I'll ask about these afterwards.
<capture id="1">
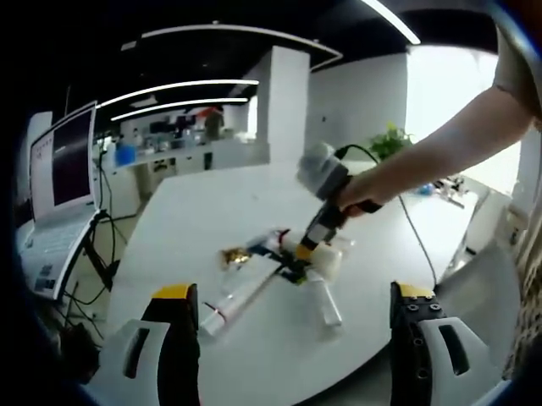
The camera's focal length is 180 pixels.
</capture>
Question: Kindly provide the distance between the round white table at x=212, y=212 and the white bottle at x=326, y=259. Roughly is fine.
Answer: roughly 39 centimetres

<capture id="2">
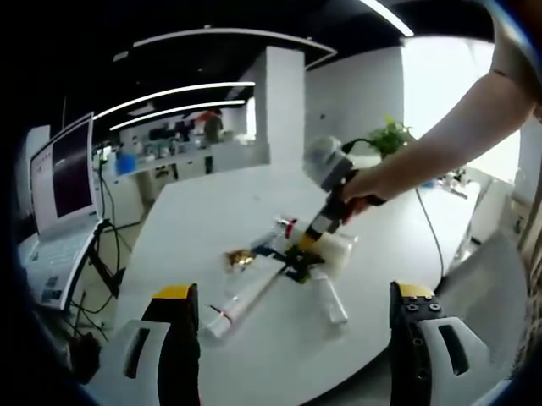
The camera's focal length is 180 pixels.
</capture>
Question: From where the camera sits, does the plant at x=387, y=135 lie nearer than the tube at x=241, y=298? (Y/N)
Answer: N

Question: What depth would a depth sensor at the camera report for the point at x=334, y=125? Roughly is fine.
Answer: roughly 294 centimetres

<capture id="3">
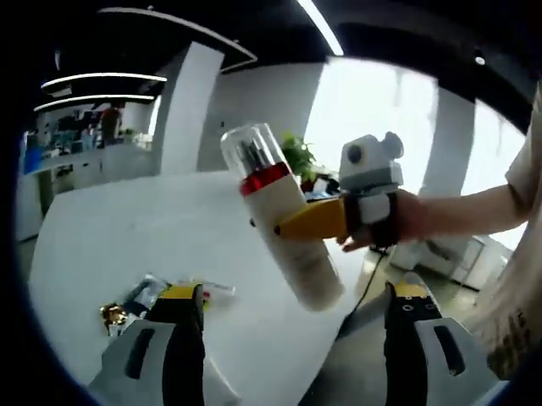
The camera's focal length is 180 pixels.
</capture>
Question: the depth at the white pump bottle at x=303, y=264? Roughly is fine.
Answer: roughly 13 centimetres

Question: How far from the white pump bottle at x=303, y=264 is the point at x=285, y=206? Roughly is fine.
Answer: roughly 5 centimetres

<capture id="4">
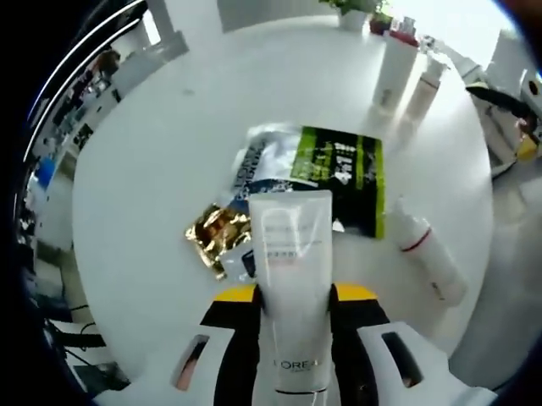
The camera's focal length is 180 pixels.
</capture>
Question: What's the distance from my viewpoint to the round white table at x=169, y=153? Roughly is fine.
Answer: roughly 20 centimetres

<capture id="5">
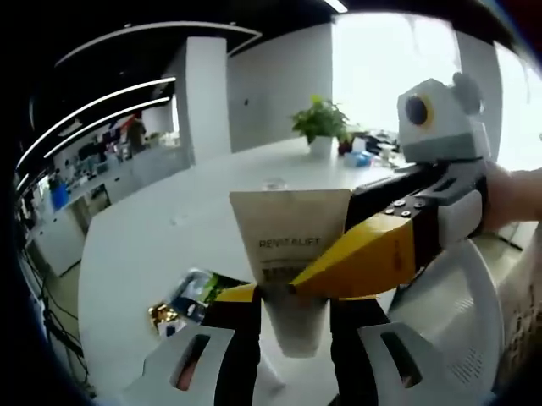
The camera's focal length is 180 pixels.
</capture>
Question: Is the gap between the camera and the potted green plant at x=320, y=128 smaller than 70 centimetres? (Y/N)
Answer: N

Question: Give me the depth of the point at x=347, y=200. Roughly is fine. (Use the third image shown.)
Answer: roughly 13 centimetres

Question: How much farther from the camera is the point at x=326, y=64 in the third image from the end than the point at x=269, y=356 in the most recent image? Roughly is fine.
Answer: 186 centimetres

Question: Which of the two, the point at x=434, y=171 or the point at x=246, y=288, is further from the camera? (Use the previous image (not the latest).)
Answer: the point at x=434, y=171

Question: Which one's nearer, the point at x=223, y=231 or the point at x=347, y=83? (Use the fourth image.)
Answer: the point at x=223, y=231

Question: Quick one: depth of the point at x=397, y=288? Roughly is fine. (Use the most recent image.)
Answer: roughly 27 centimetres

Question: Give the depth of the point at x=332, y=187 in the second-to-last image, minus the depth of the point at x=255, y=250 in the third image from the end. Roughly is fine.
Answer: -31 centimetres

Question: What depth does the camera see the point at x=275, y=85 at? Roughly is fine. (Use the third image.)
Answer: roughly 243 centimetres

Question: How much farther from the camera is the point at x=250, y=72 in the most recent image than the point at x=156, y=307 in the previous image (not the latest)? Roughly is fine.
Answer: 239 centimetres

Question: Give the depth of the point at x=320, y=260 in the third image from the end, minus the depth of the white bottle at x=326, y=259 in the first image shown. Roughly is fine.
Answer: -18 centimetres

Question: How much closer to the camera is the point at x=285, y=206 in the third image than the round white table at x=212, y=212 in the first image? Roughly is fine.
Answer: 41 centimetres

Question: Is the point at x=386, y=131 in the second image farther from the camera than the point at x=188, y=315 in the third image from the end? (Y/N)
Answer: Y

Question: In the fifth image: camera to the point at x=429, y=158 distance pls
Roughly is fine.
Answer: roughly 11 centimetres

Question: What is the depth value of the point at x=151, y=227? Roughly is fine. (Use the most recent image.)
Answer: roughly 46 centimetres

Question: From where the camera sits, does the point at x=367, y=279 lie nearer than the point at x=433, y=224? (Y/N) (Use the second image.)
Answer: Y

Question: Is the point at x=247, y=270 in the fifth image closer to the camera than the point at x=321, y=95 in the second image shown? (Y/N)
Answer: Y

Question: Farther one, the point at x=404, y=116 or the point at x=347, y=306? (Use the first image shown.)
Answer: the point at x=404, y=116

